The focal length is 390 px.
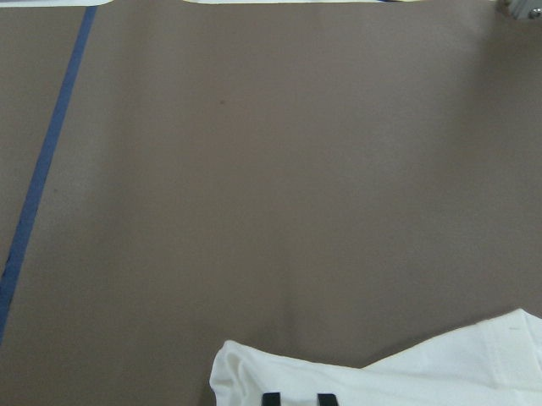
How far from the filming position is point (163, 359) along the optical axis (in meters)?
0.211

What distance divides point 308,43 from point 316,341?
0.239m

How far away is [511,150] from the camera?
0.279m

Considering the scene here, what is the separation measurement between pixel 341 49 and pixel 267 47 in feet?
0.203

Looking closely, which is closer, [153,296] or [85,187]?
[153,296]

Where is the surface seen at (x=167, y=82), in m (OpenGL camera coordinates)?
(-0.081, 0.096, -0.307)

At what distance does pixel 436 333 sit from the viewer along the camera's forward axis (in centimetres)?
21.8

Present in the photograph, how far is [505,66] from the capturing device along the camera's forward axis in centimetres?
31.9

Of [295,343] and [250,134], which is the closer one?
[295,343]

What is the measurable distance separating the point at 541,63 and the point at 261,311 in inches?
11.96

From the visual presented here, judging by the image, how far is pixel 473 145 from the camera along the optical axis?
11.05 inches

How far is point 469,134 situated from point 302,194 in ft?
0.436

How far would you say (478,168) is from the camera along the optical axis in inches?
10.66

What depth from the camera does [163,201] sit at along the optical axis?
25.7 cm

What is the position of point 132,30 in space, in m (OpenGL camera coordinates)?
(-0.118, 0.148, -0.333)

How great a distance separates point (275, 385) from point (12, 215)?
19.6 centimetres

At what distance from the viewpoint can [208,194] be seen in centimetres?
25.9

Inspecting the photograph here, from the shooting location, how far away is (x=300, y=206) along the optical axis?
25.6 cm

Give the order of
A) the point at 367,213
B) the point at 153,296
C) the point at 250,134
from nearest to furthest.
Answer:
the point at 153,296
the point at 367,213
the point at 250,134

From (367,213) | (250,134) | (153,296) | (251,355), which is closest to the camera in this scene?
(251,355)

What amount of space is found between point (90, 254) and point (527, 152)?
30.1 cm

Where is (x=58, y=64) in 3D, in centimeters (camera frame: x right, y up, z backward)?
(-17.2, 11.3, -31.6)

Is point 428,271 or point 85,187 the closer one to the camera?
point 428,271
